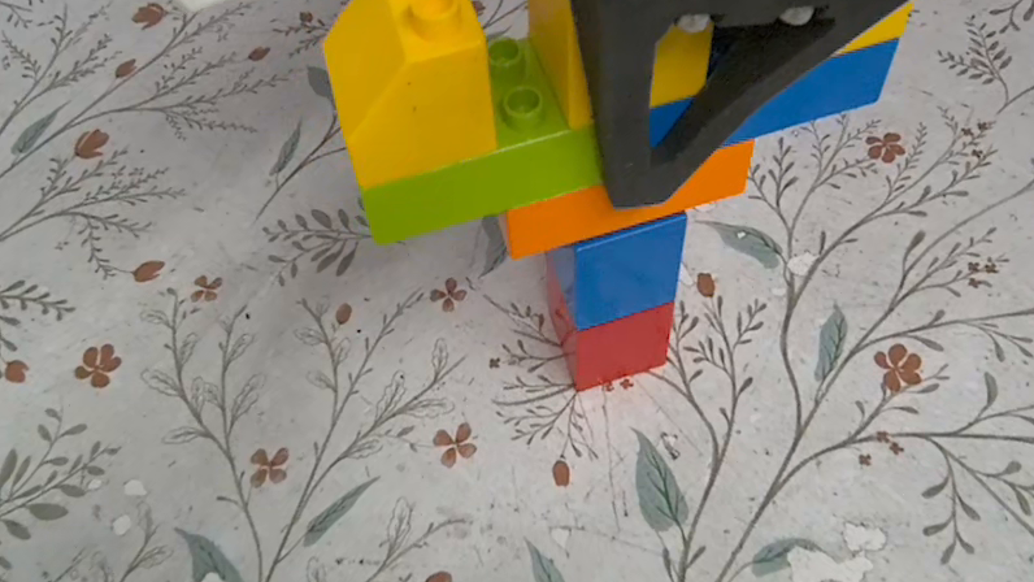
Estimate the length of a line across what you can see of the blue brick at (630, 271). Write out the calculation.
True size ≈ 3.3 cm
Edge pixels: (563, 291), (681, 257)
Size in pixels = √((681 - 563)² + (291 - 257)²) = 123 px
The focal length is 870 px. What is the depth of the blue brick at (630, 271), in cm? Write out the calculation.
Depth = focal length · true size / size in pixels = 870 · 3.3 / 123 = 23.3 cm
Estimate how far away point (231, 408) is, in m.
0.298
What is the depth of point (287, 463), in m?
0.285
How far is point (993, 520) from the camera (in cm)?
25.2
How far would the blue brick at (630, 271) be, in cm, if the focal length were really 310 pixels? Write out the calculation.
Depth = focal length · true size / size in pixels = 310 · 3.3 / 123 = 8.3 cm
